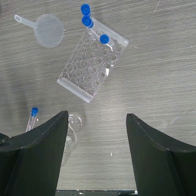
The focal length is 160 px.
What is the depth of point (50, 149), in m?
0.097
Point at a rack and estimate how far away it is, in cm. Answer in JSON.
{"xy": [92, 65], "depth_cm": 32.1}
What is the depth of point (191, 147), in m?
0.071
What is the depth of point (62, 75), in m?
0.335
